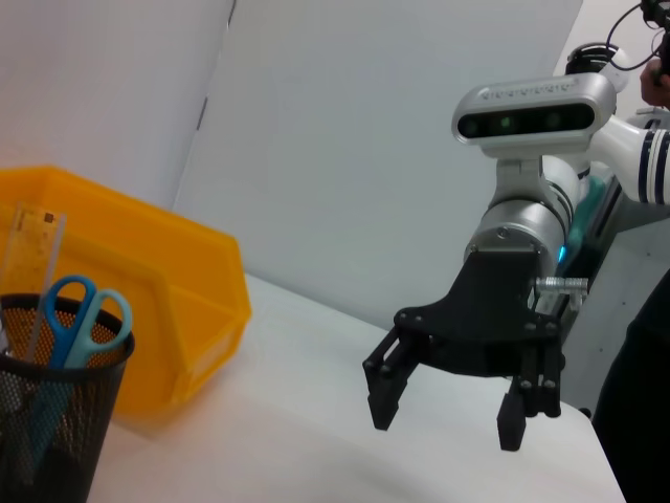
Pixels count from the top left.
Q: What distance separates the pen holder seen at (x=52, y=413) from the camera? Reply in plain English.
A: It's 311 millimeters away.
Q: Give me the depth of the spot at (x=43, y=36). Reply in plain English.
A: Its depth is about 492 millimeters.
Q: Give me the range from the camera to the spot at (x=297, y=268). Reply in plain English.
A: I'd say 852 millimeters.
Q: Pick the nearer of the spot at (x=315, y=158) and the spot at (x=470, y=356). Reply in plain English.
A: Looks like the spot at (x=470, y=356).
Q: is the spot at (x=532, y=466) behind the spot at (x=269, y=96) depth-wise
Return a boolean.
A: False
